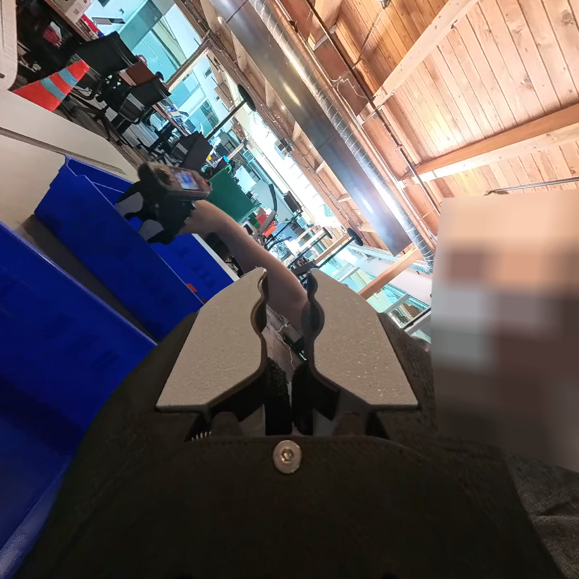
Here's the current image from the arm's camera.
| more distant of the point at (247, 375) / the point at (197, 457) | The point at (247, 375) |
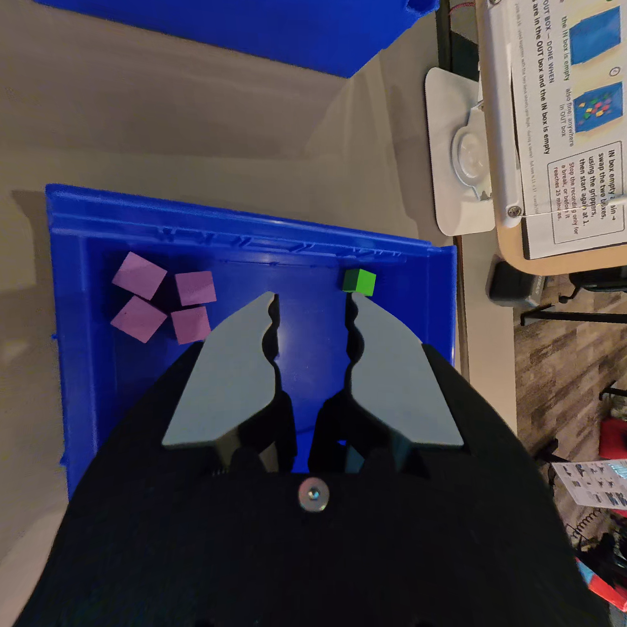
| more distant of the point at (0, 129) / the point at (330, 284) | The point at (330, 284) |
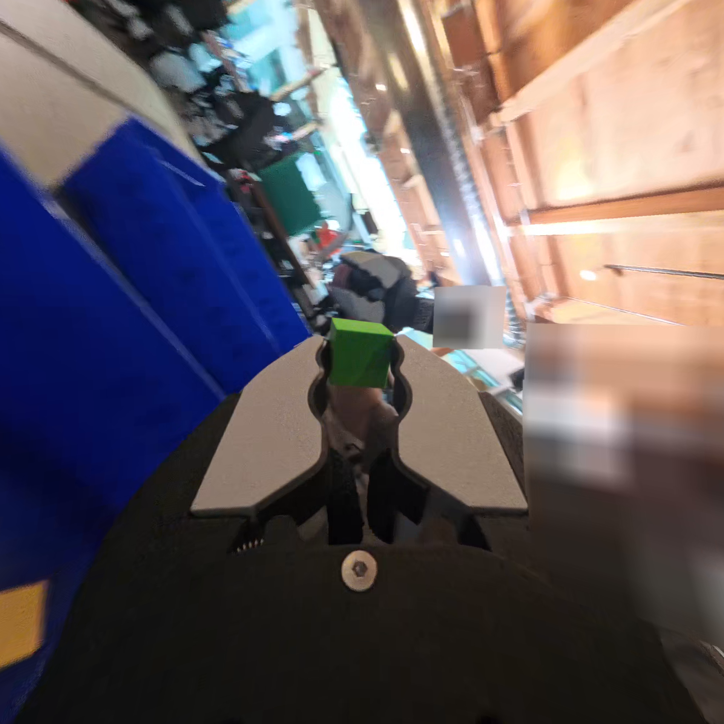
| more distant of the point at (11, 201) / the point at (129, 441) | The point at (129, 441) |
